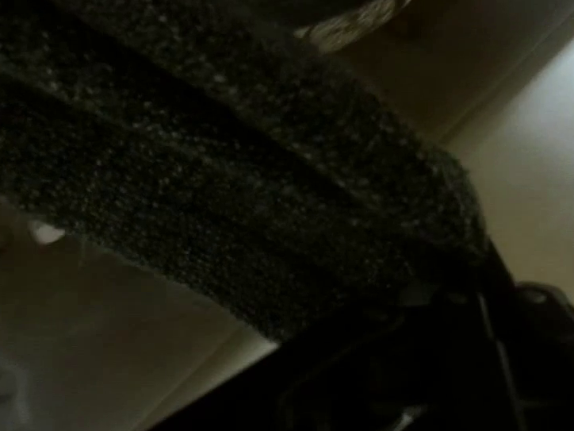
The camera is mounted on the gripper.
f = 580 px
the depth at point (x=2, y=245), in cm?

Point (x=2, y=245) sits about 59.1 cm away.

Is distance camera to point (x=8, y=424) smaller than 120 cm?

yes

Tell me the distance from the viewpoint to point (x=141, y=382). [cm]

Approximately 55.9 cm.

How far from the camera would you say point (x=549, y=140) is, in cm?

61.8 cm, roughly.

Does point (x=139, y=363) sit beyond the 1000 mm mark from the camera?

no

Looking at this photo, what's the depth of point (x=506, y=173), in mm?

That's 622 mm.

